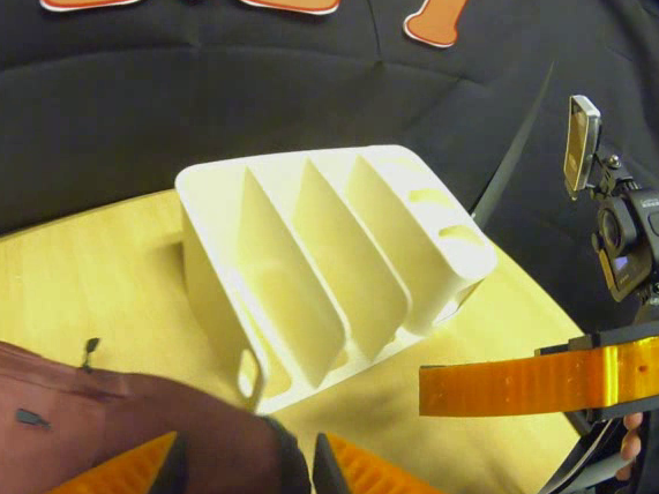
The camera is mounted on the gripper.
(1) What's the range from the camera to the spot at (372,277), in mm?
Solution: 409 mm.
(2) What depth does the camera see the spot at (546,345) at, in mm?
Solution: 561 mm.
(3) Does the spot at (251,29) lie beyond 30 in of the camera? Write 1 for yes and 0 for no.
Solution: 0
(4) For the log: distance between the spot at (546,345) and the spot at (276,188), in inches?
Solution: 21.3 in.
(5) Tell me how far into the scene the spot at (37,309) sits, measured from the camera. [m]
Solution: 0.349 m.
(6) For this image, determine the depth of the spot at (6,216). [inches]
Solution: 15.2 in.
